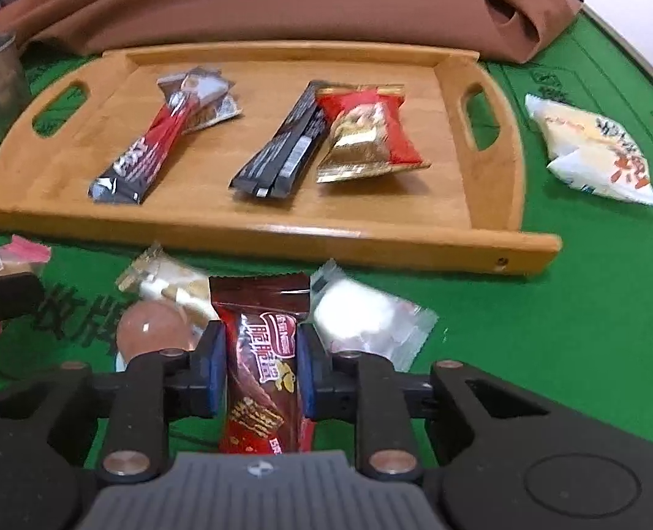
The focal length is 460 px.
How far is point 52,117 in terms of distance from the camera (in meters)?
0.37

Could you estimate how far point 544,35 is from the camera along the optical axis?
0.42m

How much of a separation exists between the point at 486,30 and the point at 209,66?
0.941 ft

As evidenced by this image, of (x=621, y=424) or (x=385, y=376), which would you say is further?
(x=621, y=424)

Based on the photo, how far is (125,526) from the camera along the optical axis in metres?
0.04

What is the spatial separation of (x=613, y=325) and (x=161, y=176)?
28.8cm

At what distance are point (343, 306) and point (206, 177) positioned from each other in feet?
0.44

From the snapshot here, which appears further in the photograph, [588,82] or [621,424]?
[588,82]

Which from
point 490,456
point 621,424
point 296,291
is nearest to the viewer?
point 490,456

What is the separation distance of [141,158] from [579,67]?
480mm

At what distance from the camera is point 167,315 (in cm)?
18.0

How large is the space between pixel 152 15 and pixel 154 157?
30.2 centimetres

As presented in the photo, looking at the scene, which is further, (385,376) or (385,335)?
(385,335)

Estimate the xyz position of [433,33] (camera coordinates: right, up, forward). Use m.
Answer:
(0.115, 0.229, 0.411)

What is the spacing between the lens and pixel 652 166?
12.26 inches

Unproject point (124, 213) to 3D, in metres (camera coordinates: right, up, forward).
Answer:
(-0.108, 0.027, 0.227)

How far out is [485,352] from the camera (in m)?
0.20

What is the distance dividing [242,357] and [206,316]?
0.07 meters

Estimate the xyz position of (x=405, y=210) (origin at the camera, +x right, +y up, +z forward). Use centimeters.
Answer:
(4.6, 3.0, 25.7)

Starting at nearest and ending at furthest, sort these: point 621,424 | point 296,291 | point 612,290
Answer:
point 296,291 < point 621,424 < point 612,290

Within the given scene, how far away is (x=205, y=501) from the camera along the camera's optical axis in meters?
0.05

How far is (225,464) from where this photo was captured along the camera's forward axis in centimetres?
5.8

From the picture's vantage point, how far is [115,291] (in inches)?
8.94
